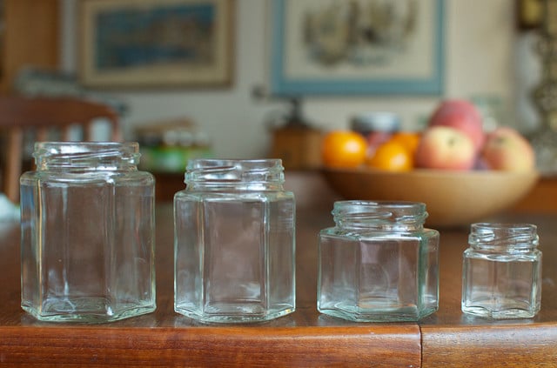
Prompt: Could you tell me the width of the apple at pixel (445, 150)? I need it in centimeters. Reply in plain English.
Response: About 6.7 cm.

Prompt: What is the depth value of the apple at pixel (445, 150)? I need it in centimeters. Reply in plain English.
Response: Somewhere near 120.0 cm.

